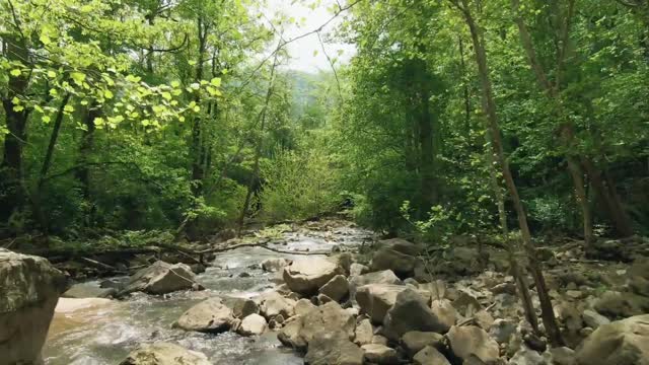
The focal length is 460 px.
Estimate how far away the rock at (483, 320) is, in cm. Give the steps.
Edge pixels: (474, 313), (492, 324)
Physical size ≈ 30.5 cm
Size in the image = √((492 − 474)² + (324 − 313)²) = 21 px
Distance from the camera = focal length × physical size / size in the image = 460 × 30.5 / 21 = 668.1 cm
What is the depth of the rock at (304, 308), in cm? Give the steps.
Edge pixels: (294, 307), (315, 307)
Physical size ≈ 38.4 cm
Size in the image = 315 − 294 = 21 px
Distance from the camera = focal length × physical size / size in the image = 460 × 38.4 / 21 = 841.1 cm
